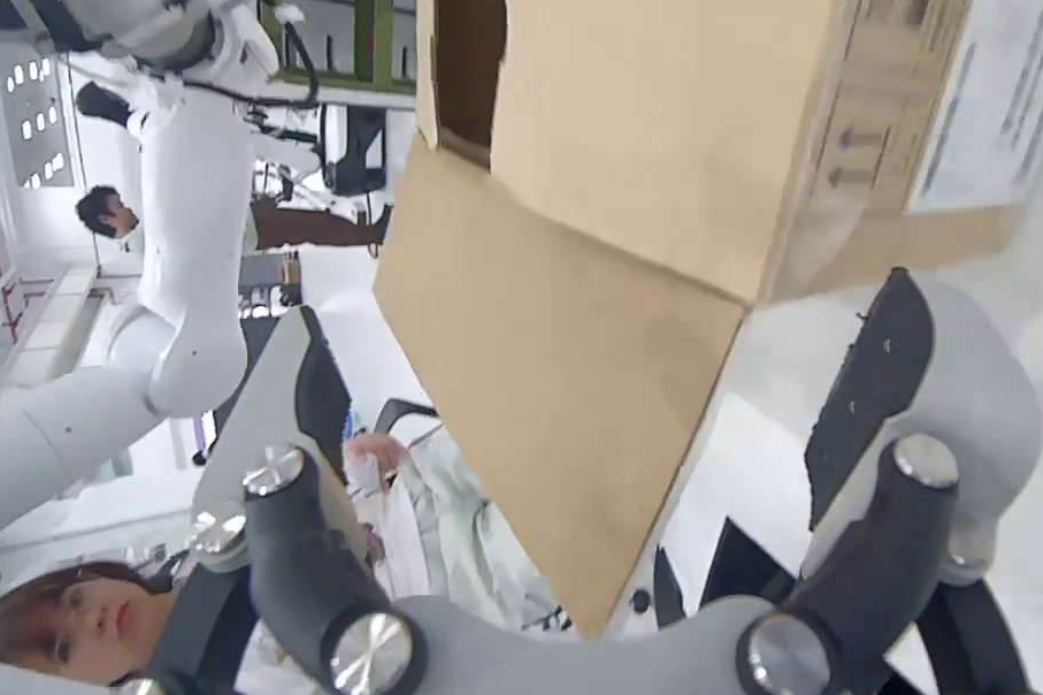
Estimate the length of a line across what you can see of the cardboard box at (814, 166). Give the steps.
True span ≈ 32.1 cm
Edge pixels: (422, 134), (1027, 184)
Span in the image = √((1027 - 422)² + (184 - 134)²) = 607 px
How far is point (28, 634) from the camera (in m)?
0.626
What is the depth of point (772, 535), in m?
0.363
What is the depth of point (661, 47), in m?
0.146
